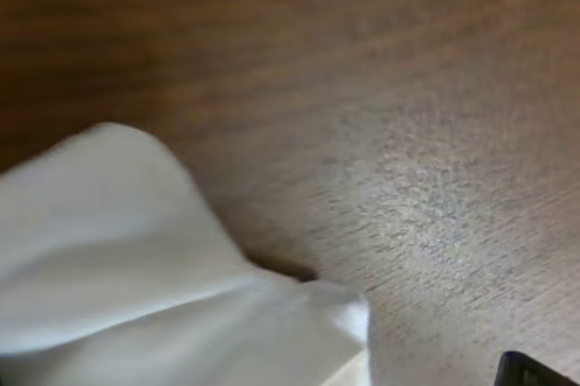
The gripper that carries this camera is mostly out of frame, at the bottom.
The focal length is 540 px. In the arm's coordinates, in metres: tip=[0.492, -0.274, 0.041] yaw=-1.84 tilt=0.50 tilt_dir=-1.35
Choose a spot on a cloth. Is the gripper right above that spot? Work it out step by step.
Cloth: at (182, 360)
Spot straight below the gripper: (187, 308)
Error right in the picture ≈ -0.002 m
Error up in the picture ≈ -0.012 m
Picture right, in the arm's axes = (cos(yaw), sin(yaw)) = (cos(-1.84), sin(-1.84)) = (-0.266, -0.964)
Picture up, in the arm's axes = (-sin(yaw), cos(yaw)) = (0.964, -0.266)
Move = error right × picture right + error up × picture up = -0.002 × (-0.266, -0.964) + (-0.012) × (0.964, -0.266) = (-0.011, 0.005) m
New position = tip + move = (0.492, -0.274) + (-0.011, 0.005) = (0.481, -0.269) m
Length of the move = √((-0.011)² + 0.005²) = 0.012 m
Lined up (within 0.02 m)? 0.012 < 0.02, so yes
